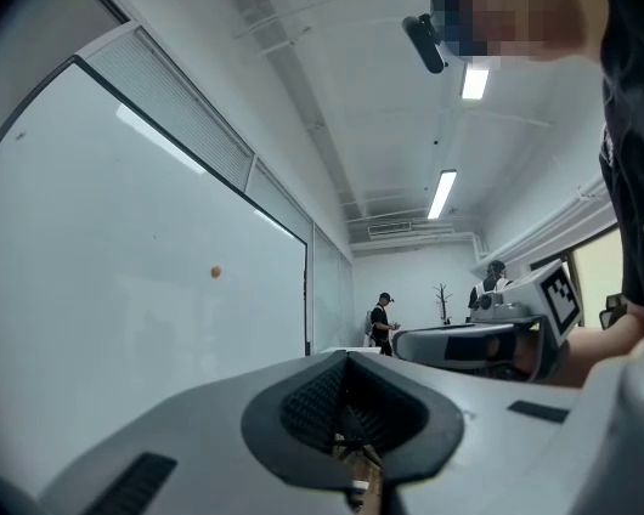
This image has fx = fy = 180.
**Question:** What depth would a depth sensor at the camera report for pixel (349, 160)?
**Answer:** 2.59 metres

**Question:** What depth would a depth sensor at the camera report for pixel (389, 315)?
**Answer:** 3.93 metres

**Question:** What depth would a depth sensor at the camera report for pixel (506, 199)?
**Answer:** 2.47 metres

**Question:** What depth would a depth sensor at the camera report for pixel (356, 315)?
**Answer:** 4.22 metres

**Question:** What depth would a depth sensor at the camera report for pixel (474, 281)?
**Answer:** 3.42 metres

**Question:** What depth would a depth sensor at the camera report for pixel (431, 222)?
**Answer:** 3.75 metres

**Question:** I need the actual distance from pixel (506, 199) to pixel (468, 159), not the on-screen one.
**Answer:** 1.34 metres

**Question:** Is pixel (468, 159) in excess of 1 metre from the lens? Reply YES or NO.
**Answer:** YES

